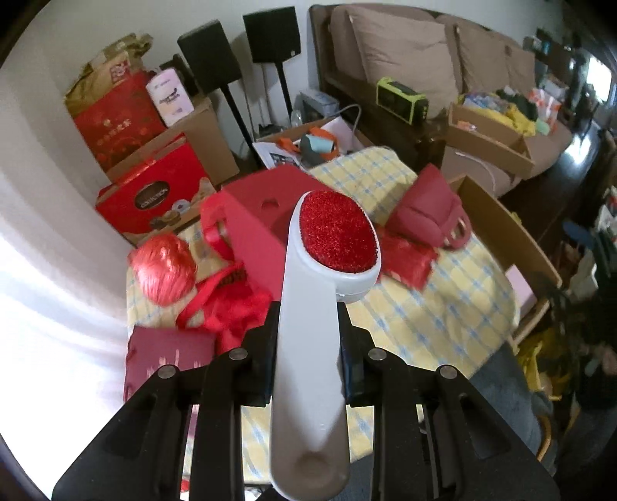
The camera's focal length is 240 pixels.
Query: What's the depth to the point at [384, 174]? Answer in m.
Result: About 0.407 m.
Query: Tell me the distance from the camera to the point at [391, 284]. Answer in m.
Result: About 0.297 m.
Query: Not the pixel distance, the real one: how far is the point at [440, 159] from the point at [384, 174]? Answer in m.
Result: About 0.266 m.
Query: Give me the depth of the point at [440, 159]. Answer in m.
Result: About 0.529 m.
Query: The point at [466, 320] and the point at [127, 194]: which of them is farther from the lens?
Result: The point at [127, 194].
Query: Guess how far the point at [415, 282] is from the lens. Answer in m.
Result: About 0.279 m.
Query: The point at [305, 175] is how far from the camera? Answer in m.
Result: About 0.265 m.
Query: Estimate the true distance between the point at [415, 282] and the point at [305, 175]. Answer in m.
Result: About 0.189 m.
